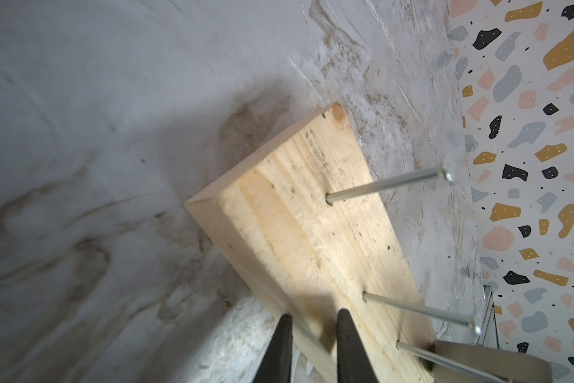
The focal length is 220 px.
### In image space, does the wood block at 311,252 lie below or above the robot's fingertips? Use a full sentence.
The wood block at 311,252 appears above the robot's fingertips in the frame.

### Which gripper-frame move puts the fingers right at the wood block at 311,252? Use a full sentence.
The fingertips will meet the wood block at 311,252 after a gripper-frame move of 0.2 cm to the right, 3.1 cm up and 0.7 cm forward.

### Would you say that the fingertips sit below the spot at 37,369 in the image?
No.

